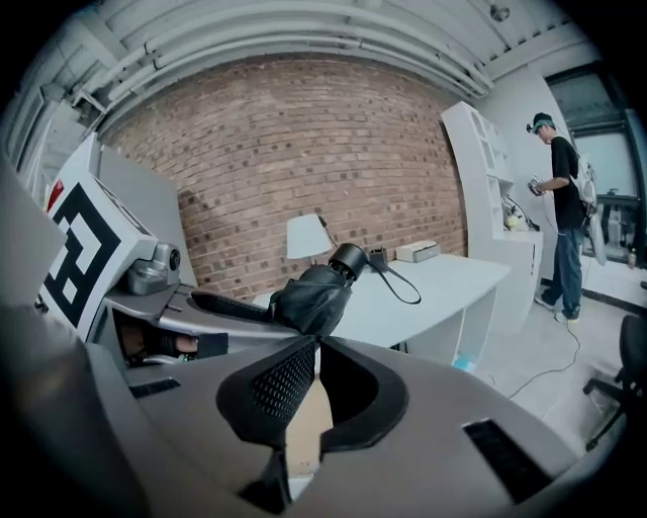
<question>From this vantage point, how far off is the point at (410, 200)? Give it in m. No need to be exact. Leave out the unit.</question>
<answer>0.95</answer>
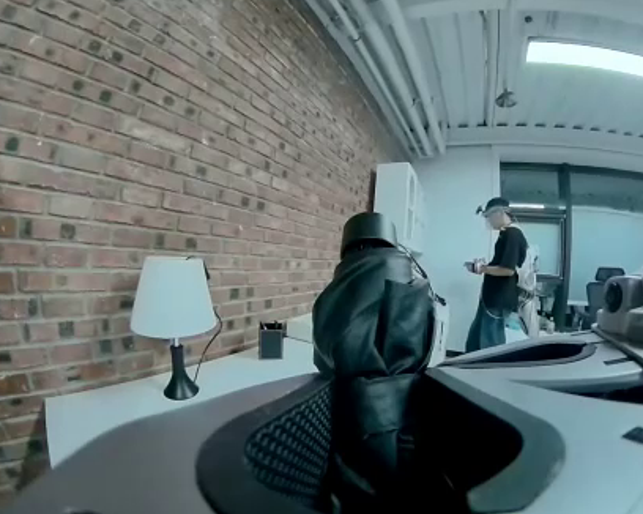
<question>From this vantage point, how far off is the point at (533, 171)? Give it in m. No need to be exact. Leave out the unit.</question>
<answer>2.19</answer>
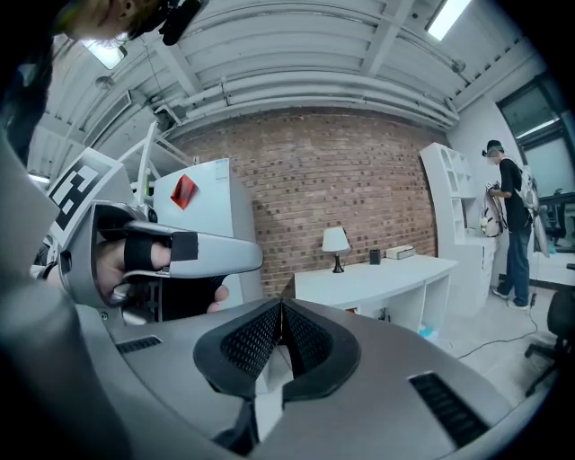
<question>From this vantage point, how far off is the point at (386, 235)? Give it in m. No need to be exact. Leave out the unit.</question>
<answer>1.17</answer>
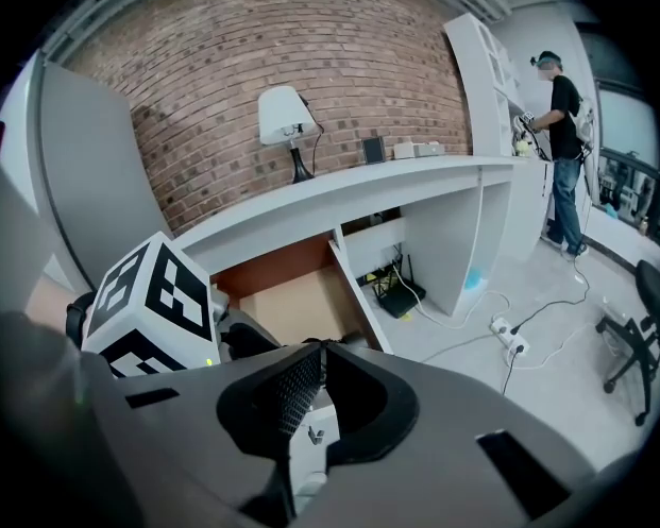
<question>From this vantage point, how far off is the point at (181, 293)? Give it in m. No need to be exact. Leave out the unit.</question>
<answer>0.07</answer>
